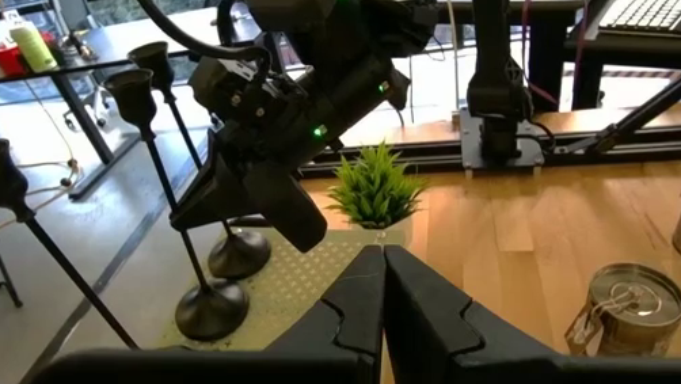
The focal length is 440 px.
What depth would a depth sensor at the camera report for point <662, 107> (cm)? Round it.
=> 63
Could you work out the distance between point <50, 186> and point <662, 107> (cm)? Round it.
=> 333
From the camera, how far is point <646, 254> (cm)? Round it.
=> 55
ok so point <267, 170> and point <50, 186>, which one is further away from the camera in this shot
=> point <50, 186>
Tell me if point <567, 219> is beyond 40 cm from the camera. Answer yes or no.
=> yes
